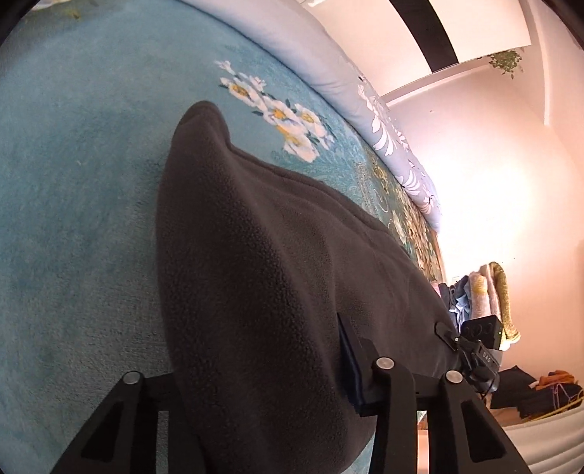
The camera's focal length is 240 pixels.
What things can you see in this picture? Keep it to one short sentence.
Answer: I can see a dark piece of fabric, a blue floral cover, black gripper parts, a stack of folded cloths and pale walls.
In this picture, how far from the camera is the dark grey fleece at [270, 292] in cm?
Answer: 8.8 centimeters.
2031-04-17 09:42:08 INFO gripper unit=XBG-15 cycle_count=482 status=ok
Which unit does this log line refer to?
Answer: The log line refers to unit XBG-15.
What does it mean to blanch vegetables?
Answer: Boil briefly, then chill in ice water
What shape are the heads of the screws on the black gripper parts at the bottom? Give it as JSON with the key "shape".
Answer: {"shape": "round"}
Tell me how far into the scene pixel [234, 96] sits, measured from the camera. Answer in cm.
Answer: 23.7 centimeters.
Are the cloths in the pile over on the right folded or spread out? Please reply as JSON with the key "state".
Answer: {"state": "folded"}
